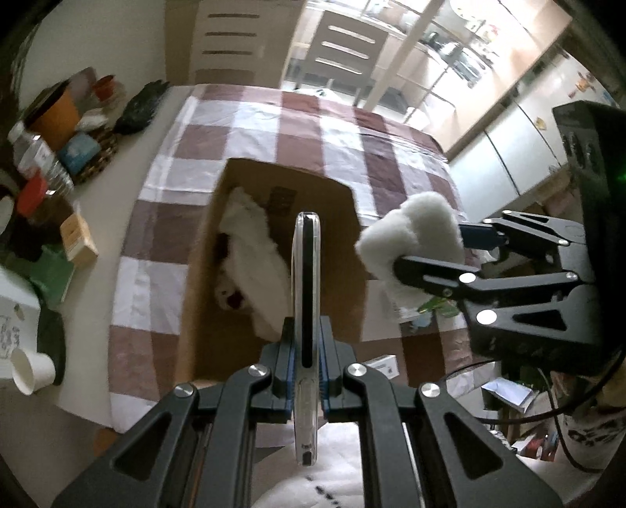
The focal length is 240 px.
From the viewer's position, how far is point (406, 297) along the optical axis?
149mm

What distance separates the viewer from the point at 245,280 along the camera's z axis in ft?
0.86

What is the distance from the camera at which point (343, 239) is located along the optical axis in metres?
0.28

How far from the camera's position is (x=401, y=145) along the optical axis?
583mm

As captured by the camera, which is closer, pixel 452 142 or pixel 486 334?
pixel 486 334

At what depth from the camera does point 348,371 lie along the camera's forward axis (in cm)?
7.7

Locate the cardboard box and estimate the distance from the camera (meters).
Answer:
[250,180], 0.256 meters

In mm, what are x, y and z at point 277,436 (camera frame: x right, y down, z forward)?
(-43, 255, 285)

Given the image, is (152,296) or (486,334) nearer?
(486,334)

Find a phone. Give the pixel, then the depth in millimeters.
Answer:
(307, 313), 98 millimeters

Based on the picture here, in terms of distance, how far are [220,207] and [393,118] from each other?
2.30 meters

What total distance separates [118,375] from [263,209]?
0.33 meters

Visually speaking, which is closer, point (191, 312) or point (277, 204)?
point (191, 312)

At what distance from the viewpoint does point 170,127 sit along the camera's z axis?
40.1cm

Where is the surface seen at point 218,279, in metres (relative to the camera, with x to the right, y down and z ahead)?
(-0.115, 0.021, 0.299)

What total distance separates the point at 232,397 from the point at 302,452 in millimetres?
69

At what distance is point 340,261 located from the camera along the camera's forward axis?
281mm

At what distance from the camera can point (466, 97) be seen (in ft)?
4.02

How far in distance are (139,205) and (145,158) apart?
119 millimetres
